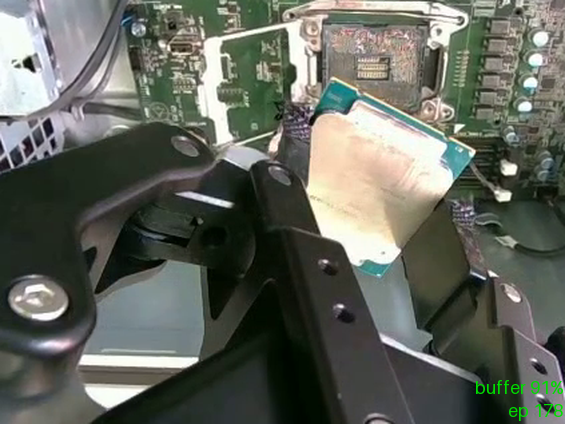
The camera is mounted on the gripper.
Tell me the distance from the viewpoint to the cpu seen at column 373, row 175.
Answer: 144 millimetres
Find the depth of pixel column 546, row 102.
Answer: 308 millimetres
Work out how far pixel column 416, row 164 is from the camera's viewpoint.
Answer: 141 millimetres
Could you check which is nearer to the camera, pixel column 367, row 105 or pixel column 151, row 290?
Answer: pixel column 367, row 105
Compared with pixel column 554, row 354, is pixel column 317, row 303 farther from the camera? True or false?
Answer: false
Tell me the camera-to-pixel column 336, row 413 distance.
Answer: 61 millimetres
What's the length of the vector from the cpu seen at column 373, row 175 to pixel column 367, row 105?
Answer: 20 millimetres
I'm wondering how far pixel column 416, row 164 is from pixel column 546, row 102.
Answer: 215 millimetres
